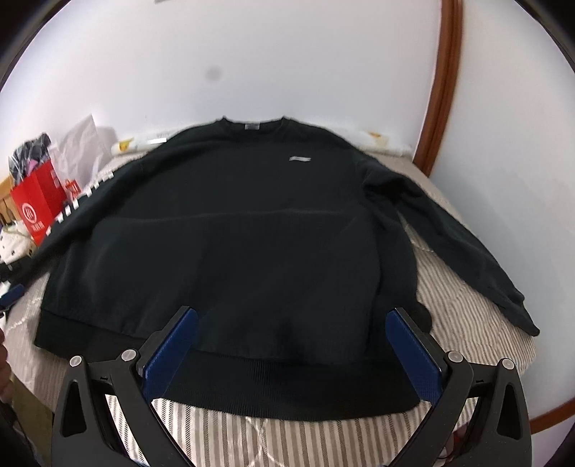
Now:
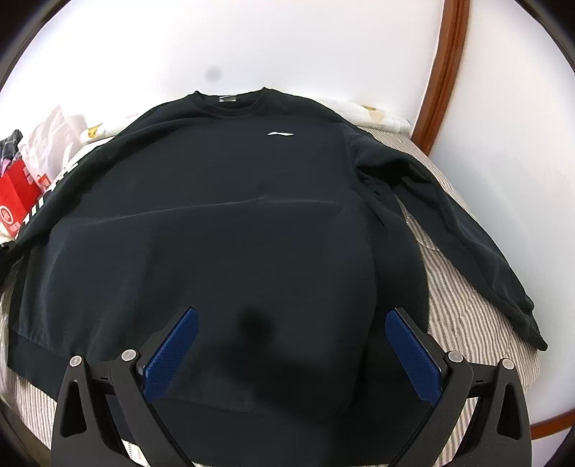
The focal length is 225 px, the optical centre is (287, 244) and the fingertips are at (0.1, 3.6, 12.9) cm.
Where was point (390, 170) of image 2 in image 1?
[390, 188]
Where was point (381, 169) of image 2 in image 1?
[383, 187]
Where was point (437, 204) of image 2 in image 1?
[427, 212]
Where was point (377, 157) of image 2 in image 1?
[380, 177]
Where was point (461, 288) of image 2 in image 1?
[452, 280]
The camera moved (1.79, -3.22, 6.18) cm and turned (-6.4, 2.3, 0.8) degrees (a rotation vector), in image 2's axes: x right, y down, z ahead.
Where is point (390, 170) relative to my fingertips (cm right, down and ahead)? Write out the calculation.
In image 1: (390, 188)
Lens distortion: too large to triangulate
Depth ≈ 23.9 cm
Right of the camera ≈ 12.3 cm
Down from the camera ≈ -8.8 cm
From the fingertips = (right, down, depth) - fingertips = (12.3, -8.8, 23.9) - (0.1, 3.6, 12.9) = (12.2, -12.4, 11.0) cm
Is that point where the fingertips would close? no
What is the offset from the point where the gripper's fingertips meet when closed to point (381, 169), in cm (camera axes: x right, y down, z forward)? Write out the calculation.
In image 1: (383, 187)
Lens distortion: too large to triangulate
Depth ≈ 24.2 cm
Right of the camera ≈ 11.2 cm
Down from the camera ≈ -8.9 cm
From the fingertips = (right, down, depth) - fingertips = (11.2, -8.9, 24.2) - (0.1, 3.6, 12.9) = (11.1, -12.5, 11.3) cm
Is that point where the fingertips would close? no
